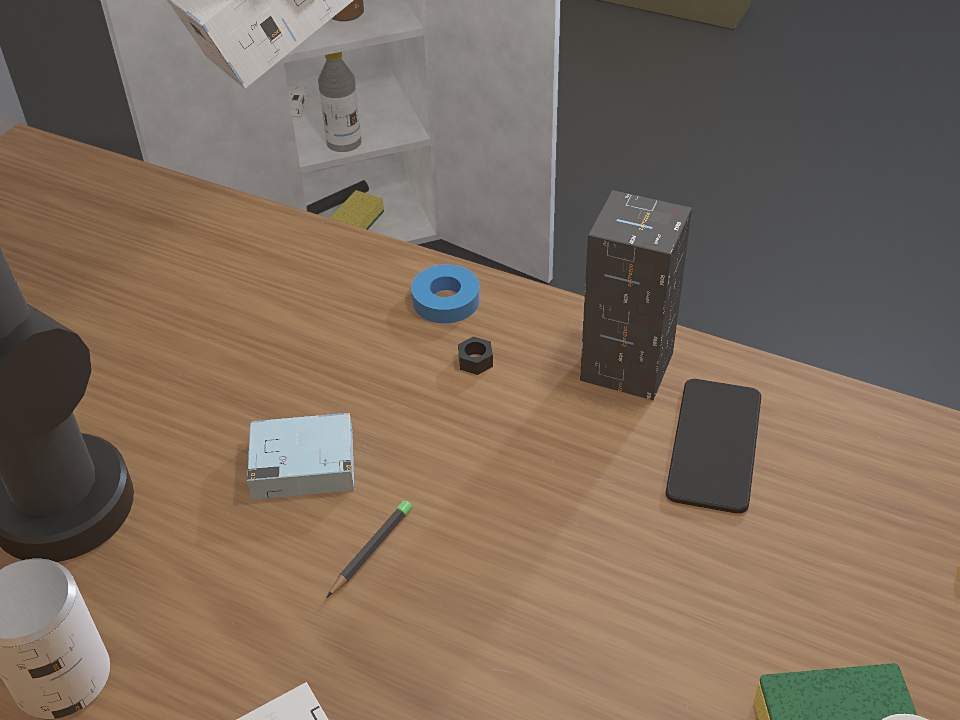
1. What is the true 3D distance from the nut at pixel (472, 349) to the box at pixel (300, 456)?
214 mm
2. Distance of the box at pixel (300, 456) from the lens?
1037 mm
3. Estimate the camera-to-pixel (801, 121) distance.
2617 mm
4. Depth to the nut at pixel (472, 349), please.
1156 mm
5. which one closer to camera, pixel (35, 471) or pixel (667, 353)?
Pixel (35, 471)
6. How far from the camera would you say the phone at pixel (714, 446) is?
1060 mm
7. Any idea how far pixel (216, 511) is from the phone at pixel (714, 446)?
444 mm
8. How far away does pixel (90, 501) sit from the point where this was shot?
997 mm
